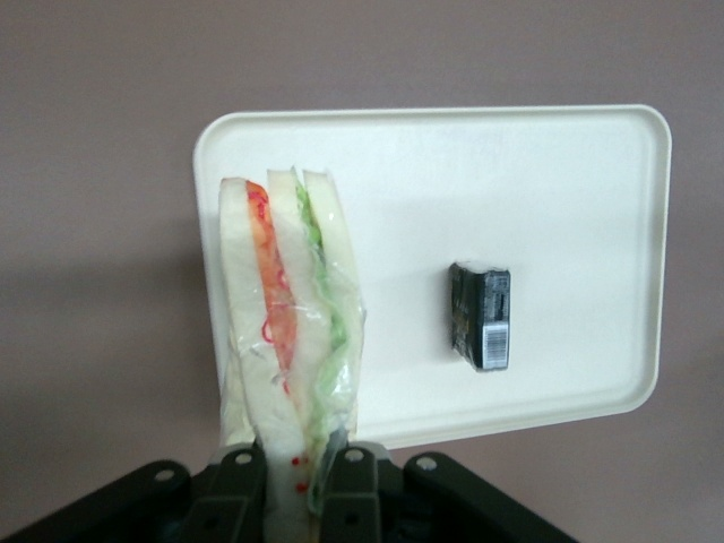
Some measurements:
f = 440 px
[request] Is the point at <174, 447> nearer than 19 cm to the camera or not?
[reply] No.
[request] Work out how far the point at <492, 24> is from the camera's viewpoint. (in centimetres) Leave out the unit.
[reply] 34.1
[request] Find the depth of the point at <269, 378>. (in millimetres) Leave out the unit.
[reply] 131
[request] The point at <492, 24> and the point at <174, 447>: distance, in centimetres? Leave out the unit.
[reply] 41.6
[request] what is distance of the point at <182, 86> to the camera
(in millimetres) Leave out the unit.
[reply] 310
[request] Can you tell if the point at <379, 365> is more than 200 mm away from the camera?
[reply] Yes.
